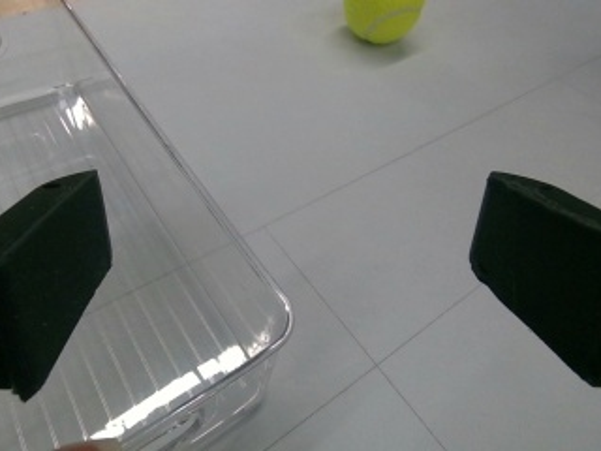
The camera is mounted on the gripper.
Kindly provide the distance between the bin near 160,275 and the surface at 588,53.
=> 43.9 cm
